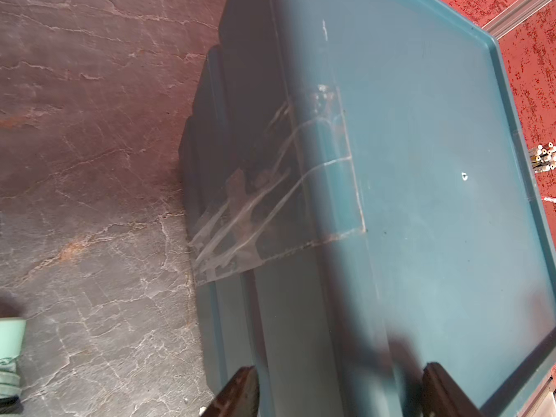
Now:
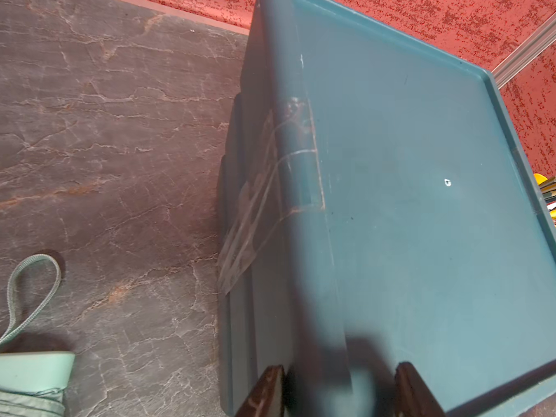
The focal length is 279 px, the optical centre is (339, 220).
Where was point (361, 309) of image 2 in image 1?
[389, 296]
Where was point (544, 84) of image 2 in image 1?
[524, 54]
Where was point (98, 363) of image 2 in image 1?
[55, 327]
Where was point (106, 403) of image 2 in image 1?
[69, 369]
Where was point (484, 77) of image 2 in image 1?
[491, 46]
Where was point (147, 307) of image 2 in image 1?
[110, 266]
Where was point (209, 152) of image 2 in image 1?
[175, 89]
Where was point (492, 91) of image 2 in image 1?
[497, 63]
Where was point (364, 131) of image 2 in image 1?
[390, 96]
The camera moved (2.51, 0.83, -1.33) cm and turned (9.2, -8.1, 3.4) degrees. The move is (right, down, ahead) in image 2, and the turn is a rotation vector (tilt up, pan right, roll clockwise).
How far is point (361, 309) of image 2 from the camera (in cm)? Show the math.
In image 1: (389, 296)
Lens distortion: small, but non-square pixels can throw off triangulation
Estimated depth ≈ 10.4 cm
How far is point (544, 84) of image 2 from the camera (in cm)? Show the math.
In image 1: (524, 54)
Lens distortion: small, but non-square pixels can throw off triangulation
Estimated depth ≈ 63.4 cm
